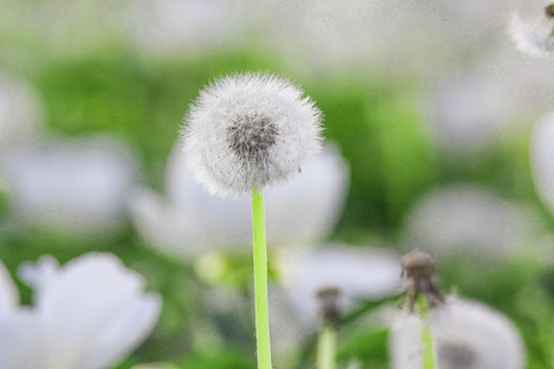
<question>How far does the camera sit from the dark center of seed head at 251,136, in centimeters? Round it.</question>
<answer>42</answer>
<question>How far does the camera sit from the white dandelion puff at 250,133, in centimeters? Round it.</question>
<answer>42</answer>
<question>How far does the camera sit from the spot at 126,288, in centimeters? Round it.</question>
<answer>50</answer>
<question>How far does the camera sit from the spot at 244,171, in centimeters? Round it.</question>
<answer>41</answer>
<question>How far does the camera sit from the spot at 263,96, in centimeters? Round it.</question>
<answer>43</answer>
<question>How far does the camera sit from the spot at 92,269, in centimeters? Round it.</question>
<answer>50</answer>
